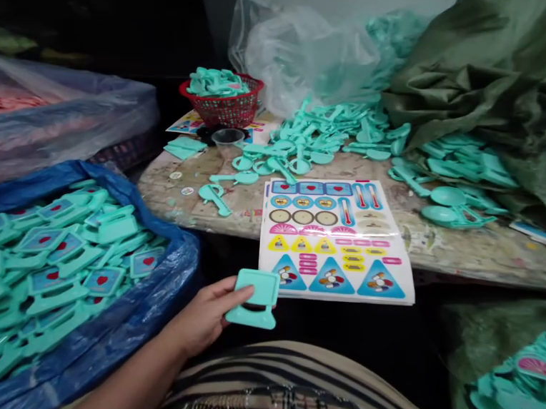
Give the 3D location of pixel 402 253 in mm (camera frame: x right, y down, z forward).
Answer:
(187, 94, 346)

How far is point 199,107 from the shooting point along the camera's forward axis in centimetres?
48.8

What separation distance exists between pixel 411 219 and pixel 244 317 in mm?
321

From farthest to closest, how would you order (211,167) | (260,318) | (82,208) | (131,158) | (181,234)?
(131,158), (211,167), (82,208), (181,234), (260,318)

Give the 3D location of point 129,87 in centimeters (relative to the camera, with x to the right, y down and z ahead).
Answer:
(-42.8, -46.5, 60.8)

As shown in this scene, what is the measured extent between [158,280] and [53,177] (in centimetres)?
33.7

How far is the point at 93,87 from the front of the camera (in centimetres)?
64.8

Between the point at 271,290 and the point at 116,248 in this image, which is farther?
the point at 116,248

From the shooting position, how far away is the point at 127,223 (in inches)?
14.29

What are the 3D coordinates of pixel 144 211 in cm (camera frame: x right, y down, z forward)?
(-22.3, 1.6, 37.8)

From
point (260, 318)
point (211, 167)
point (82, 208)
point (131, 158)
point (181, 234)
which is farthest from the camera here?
point (131, 158)

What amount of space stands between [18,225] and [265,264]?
1.356ft

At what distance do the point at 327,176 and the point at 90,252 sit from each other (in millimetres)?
437

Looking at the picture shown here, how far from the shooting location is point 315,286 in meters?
0.334

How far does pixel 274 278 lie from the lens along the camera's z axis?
0.308 meters

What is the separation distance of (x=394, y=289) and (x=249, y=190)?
300 mm

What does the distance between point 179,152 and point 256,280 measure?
1.310 feet

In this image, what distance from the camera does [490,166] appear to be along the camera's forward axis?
1.311ft

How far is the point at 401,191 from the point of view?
42.8 centimetres

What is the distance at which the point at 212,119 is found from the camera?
19.83 inches

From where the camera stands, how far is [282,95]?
485 mm

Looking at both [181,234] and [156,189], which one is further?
[156,189]

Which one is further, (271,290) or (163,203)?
(163,203)
